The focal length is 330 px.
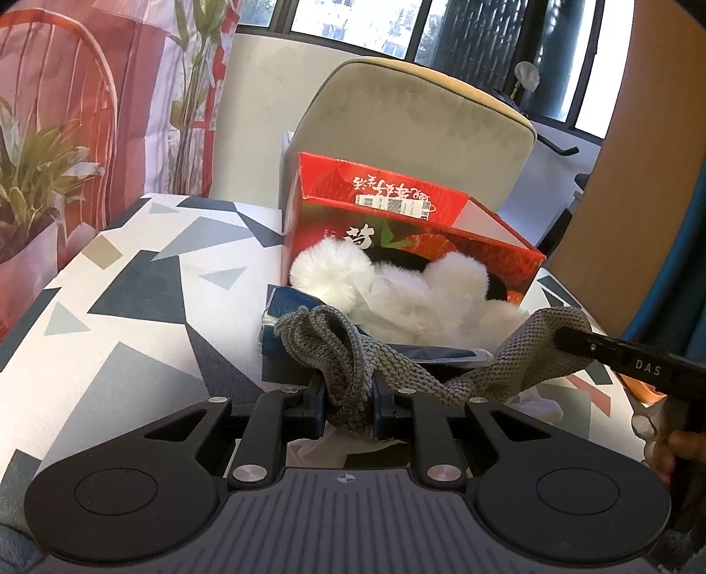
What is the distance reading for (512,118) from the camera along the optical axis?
0.46 m

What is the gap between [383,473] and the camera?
0.199 feet

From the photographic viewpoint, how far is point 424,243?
32.4cm

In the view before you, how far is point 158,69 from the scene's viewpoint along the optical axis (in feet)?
1.28

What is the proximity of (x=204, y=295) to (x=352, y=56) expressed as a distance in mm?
1583

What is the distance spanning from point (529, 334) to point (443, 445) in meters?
0.20

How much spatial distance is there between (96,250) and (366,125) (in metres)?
0.45

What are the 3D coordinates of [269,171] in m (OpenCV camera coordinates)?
(-0.411, -0.668, 1.621)

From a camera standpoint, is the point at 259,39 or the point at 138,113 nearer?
the point at 138,113

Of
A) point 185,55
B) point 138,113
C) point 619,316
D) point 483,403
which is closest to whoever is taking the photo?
point 483,403

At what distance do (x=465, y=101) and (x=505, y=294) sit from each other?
314mm

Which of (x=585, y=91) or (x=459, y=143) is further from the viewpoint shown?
(x=585, y=91)

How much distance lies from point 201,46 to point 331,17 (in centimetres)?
124.9

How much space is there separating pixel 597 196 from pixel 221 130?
1613 millimetres

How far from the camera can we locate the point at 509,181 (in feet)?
1.94

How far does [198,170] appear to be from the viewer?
0.74 m

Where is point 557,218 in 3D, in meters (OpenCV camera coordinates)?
(0.830, -0.316, 1.087)

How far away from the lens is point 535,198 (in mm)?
1362

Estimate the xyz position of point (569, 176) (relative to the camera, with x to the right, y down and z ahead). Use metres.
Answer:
(1.038, -0.569, 1.216)

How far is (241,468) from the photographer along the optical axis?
0.199ft

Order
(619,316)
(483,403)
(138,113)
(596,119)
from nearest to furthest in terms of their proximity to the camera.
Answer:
1. (483,403)
2. (138,113)
3. (619,316)
4. (596,119)

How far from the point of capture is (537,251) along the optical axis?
362 mm

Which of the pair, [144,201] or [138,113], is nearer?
[138,113]
